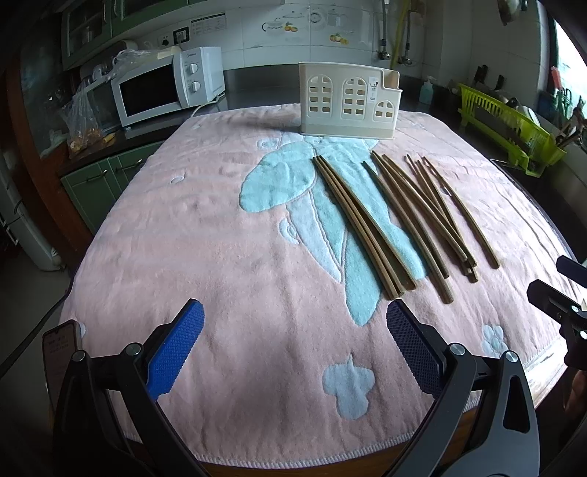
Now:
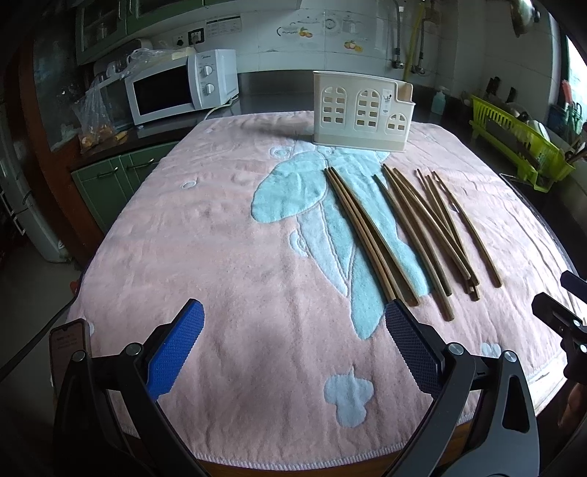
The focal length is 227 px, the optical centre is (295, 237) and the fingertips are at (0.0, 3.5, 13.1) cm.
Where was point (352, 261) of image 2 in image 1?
[344, 246]
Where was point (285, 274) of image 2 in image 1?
[276, 262]
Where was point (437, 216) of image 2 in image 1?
[429, 199]
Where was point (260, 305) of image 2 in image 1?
[251, 295]
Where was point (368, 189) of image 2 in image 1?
[357, 176]
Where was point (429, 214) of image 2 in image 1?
[421, 197]
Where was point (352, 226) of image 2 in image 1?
[343, 212]
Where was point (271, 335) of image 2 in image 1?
[264, 325]
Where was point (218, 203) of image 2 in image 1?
[205, 195]
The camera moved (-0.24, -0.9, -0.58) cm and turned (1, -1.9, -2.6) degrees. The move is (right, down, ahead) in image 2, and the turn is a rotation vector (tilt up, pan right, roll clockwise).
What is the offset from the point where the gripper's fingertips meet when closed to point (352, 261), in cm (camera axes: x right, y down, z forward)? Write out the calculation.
In image 1: (344, 246)
Lens distortion: small
With the camera's turn undone = (344, 246) rotated by (-1, 1.9, 2.6) degrees = (351, 252)
Disparity in y = 252 - 261 = -9 px, too small to triangulate
Depth ≈ 21.9 cm
Right of the camera = (x - centre x) · depth / focal length = (352 - 295) · 21.9 / 227 = 5.5 cm
Down from the camera = (y - centre y) · depth / focal length = (261 - 237) · 21.9 / 227 = 2.3 cm
Offset = (right, down, depth) - fingertips = (5.5, 2.3, 21.9) - (0.0, 3.5, 13.1) = (5.5, -1.2, 8.8) cm
Would closing now pinch that exact spot? no
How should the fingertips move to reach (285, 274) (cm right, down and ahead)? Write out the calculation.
In image 1: (276, 262)
Lens distortion: small
With the camera's turn undone = (276, 262) rotated by (-1, 1.9, 2.6) degrees = (282, 265)
Disparity in y = 265 - 274 = -9 px, too small to triangulate
Depth ≈ 20.6 cm
Right of the camera = (x - centre x) · depth / focal length = (285 - 295) · 20.6 / 227 = -0.9 cm
Down from the camera = (y - centre y) · depth / focal length = (274 - 237) · 20.6 / 227 = 3.4 cm
Offset = (right, down, depth) - fingertips = (-0.9, 3.4, 20.6) - (0.0, 3.5, 13.1) = (-0.9, -0.1, 7.5) cm
Would closing now pinch that exact spot? no
